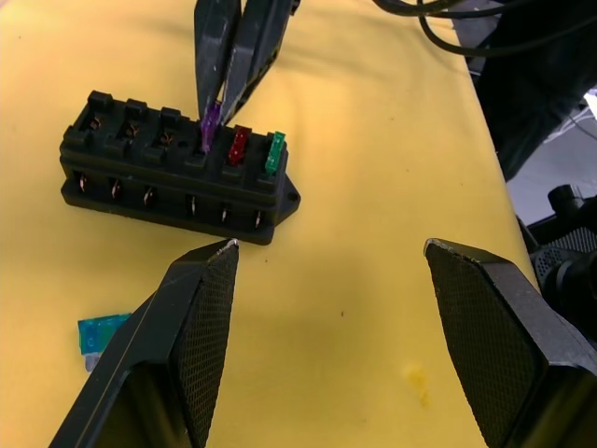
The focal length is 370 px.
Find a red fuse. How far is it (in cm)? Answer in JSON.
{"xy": [240, 145], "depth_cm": 15.7}
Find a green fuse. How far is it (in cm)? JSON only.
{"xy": [275, 152], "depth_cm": 16.0}
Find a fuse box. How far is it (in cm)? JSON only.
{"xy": [178, 167], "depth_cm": 15.3}
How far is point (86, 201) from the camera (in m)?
0.165
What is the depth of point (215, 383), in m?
0.079
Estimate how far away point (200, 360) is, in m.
0.070
